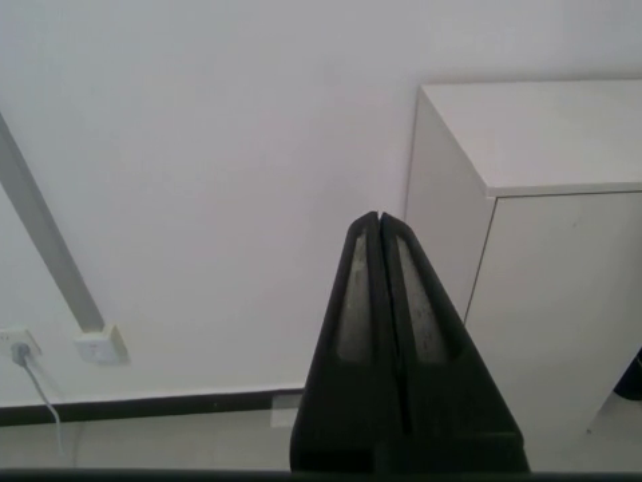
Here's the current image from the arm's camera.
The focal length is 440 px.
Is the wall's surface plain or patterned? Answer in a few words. Plain, with no pattern
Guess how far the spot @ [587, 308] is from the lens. The spot @ [587, 308] sits about 40.3 cm away.
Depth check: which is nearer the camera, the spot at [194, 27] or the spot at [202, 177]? The spot at [194, 27] is closer to the camera.
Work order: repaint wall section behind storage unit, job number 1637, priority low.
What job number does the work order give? The work order gives job number 1637.
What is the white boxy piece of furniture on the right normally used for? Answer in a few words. Storing things
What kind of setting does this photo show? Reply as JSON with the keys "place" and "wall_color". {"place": "indoor room", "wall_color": "white"}
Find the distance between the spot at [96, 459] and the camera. Maybe 84.7 cm.
